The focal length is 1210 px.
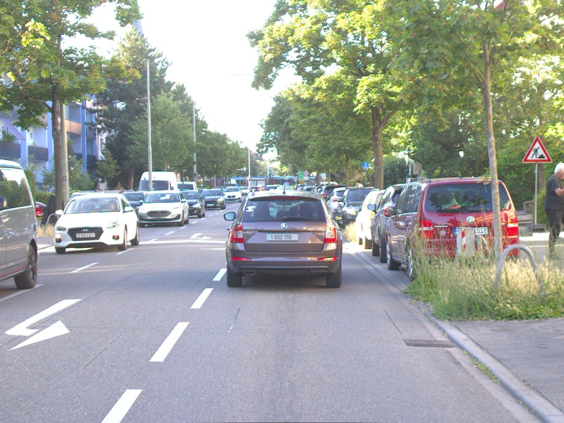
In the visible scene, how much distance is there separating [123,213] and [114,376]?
21354mm

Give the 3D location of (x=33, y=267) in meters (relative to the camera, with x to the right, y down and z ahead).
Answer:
(-3.73, 0.84, 18.14)

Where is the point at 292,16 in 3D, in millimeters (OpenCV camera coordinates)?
(319, -5810, 36169)

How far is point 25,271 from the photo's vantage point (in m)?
17.6

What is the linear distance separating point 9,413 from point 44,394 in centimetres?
66

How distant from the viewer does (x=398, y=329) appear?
522 inches

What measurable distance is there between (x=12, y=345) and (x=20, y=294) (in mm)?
6258

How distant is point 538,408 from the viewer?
8518 millimetres

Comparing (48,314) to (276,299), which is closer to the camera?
(48,314)

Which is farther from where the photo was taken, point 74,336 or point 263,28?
point 263,28

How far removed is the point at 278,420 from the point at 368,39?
2801 cm

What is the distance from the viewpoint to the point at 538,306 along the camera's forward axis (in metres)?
13.8

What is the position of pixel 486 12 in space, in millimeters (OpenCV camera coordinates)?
(2414, -2332, 14257)

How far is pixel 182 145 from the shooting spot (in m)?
79.3

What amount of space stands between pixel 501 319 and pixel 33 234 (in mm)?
7639

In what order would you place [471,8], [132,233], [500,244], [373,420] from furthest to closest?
1. [132,233]
2. [500,244]
3. [471,8]
4. [373,420]

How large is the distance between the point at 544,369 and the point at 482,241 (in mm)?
6602

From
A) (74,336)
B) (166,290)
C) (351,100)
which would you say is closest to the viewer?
(74,336)

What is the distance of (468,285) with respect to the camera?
552 inches

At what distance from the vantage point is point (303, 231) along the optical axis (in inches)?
663

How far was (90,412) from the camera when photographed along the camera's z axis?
27.0ft

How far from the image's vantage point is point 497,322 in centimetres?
1361

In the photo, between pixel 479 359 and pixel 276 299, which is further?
pixel 276 299
